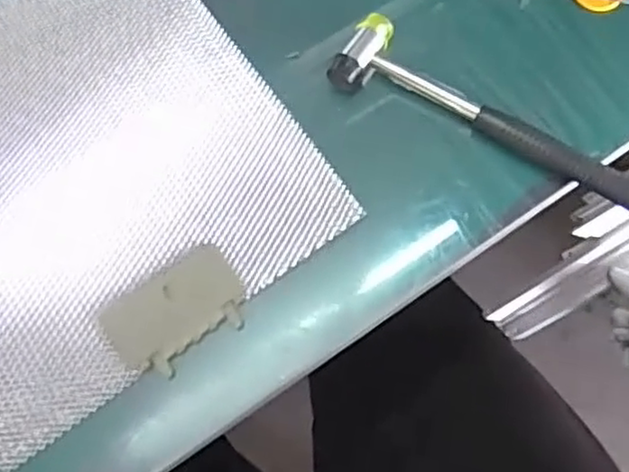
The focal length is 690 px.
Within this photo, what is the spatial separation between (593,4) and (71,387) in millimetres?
462

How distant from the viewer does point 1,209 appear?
0.49 meters

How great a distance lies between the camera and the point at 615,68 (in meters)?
0.71

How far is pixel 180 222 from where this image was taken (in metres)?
0.49

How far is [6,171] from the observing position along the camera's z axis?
506mm

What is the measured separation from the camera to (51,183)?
0.50 meters

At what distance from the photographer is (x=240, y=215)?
0.48 meters

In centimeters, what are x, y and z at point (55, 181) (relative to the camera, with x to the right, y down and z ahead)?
(-18.3, -4.0, 50.4)

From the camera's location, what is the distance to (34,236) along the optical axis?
1.593ft

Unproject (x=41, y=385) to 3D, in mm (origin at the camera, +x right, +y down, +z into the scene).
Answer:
(-169, 91, 456)

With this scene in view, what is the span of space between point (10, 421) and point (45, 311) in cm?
6.8

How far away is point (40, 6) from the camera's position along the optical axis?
0.56 metres

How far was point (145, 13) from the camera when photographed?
1.769 ft

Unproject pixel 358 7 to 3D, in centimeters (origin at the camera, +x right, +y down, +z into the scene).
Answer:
(6.7, -34.2, 100.3)
